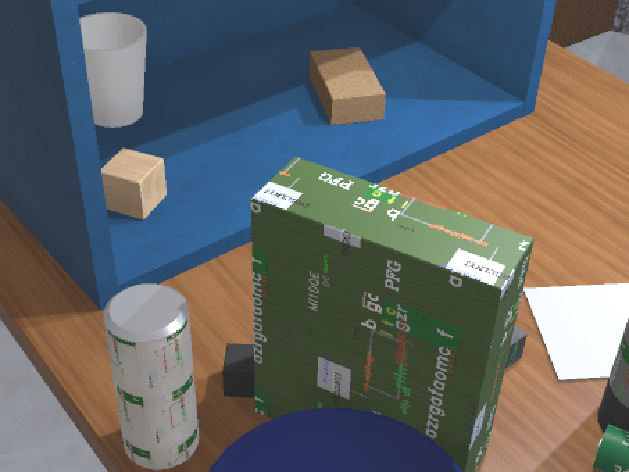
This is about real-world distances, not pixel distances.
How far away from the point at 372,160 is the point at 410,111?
0.101 metres

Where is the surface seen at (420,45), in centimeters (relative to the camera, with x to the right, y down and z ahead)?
(12.2, -22.1, 114.0)

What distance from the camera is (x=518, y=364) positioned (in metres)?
0.769

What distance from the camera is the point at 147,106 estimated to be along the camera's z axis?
3.345ft

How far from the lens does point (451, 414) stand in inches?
24.25

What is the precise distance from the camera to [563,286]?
0.839 metres

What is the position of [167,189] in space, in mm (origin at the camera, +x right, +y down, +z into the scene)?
(-136, -43, 908)

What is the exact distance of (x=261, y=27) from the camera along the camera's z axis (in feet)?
3.758

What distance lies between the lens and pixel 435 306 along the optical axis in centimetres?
57.1

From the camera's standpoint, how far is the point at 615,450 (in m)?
0.666

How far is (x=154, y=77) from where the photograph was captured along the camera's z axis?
3.497 ft

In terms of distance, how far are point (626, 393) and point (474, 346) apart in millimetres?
169

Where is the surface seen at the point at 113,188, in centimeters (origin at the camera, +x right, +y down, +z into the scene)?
(-17.6, -4.2, 86.1)

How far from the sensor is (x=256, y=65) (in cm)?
109.1
